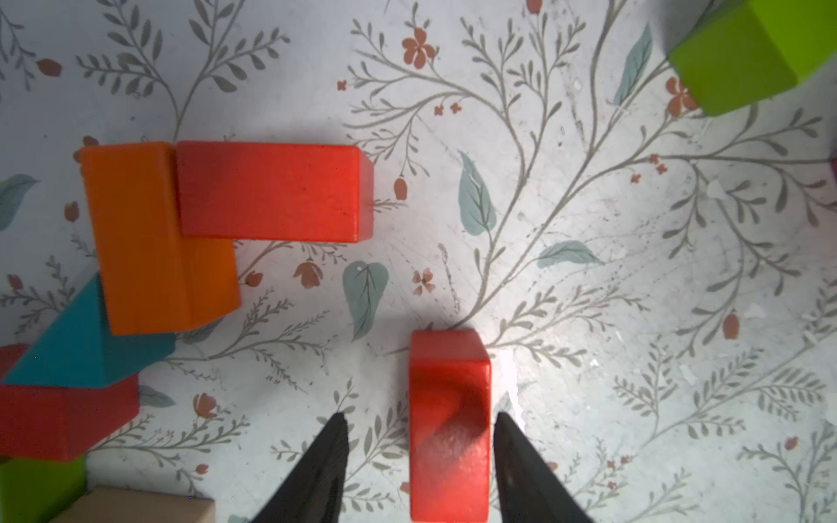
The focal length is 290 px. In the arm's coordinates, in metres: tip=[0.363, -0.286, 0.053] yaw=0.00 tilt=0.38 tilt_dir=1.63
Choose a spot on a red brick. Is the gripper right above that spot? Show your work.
Red brick: at (447, 408)
Spot straight below the gripper: (418, 416)
Gap right in the image ≈ 0.010 m
Gap up in the image ≈ 0.003 m
Image right, in the arm's axes = (cos(yaw), sin(yaw)) = (cos(0.00), sin(0.00)) = (1.000, 0.000)
Image up, in the arm's axes = (-sin(yaw), cos(yaw)) = (0.000, 1.000)
Move = gap right * image right + gap up * image up = 0.010 * (1.000, 0.000) + 0.003 * (0.000, 1.000) = (0.010, 0.003) m
Target = tip + move = (0.363, -0.286) + (0.010, 0.003) = (0.373, -0.283) m
Length of the move = sqrt(0.010^2 + 0.003^2) = 0.010 m
Lined up (within 0.02 m)? 0.010 < 0.02, so yes
